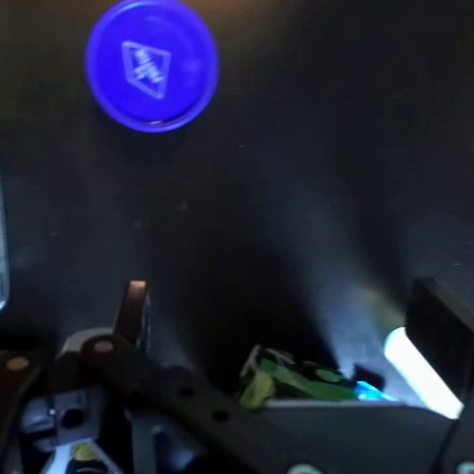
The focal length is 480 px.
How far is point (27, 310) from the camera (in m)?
0.511
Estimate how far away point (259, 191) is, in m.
0.488
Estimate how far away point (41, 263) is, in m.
0.496
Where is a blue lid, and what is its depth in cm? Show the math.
Pixel: (152, 58)
Opposite edges: (86, 66), (217, 66)
Size in the image = 217 - 86 = 131 px
Physical size ≈ 11.2 cm
Distance from the camera = focal length · physical size / size in the image = 480 · 11.2 / 131 = 41.0 cm
